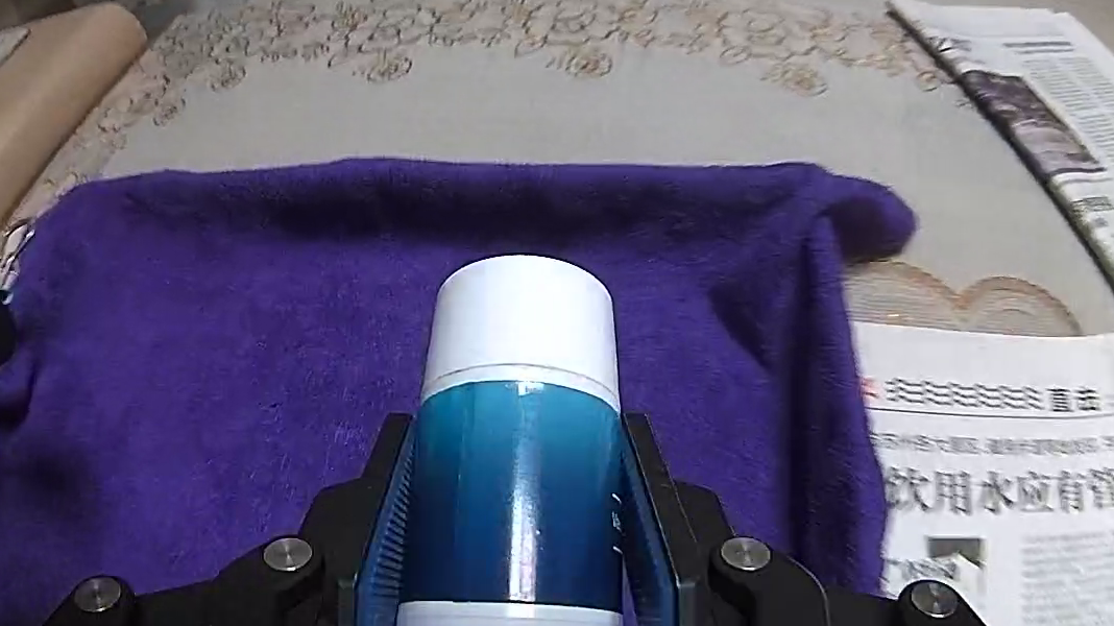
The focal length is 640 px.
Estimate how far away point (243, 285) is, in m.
0.247
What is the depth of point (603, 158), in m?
0.276
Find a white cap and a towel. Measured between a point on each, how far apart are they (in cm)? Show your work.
White cap: at (511, 317), depth ≈ 10.6 cm
Towel: at (221, 337), depth ≈ 23.1 cm
Gap across the image ≈ 11.5 cm
Depth gap = 23.1 - 10.6 = 12.5 cm
Distance = sqrt(gap across the image^2 + depth gap^2) = sqrt(11.5^2 + 12.5^2) = 17.0 cm
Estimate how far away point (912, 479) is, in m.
0.169
